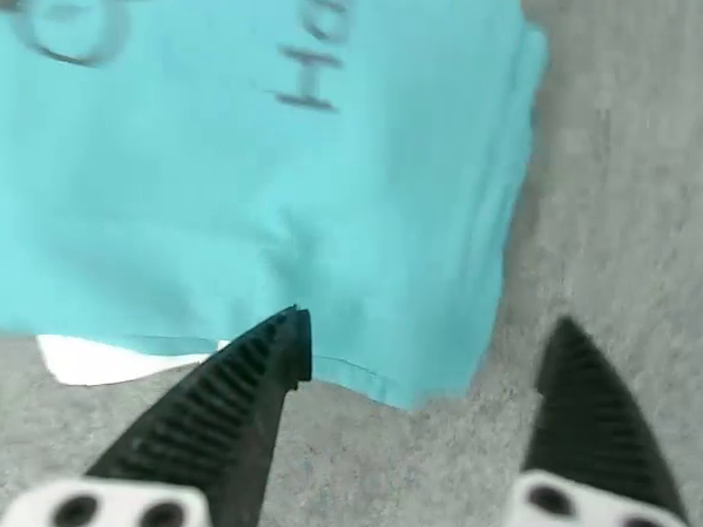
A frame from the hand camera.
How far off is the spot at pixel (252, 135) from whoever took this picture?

0.196 m.

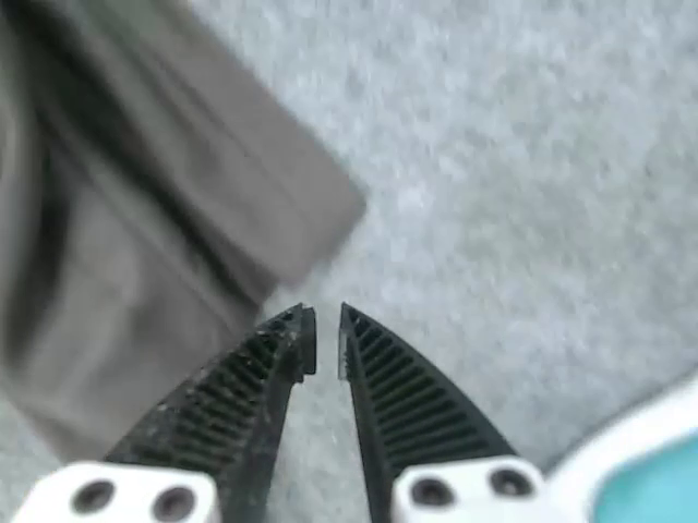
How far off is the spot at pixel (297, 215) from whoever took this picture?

0.176 m.

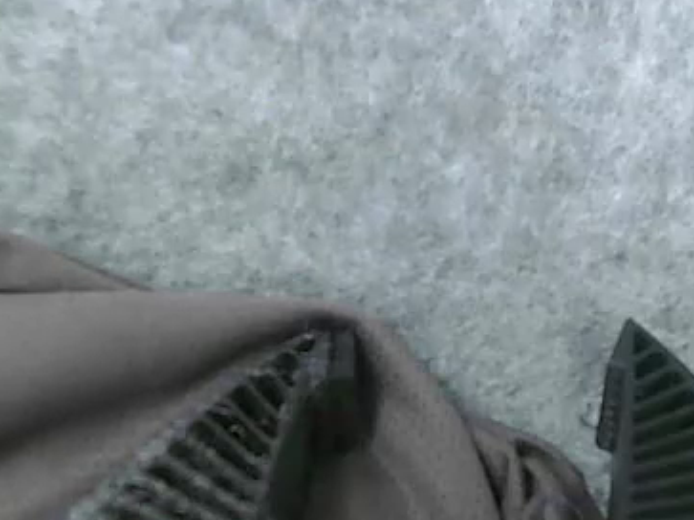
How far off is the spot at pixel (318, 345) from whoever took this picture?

0.130 m.

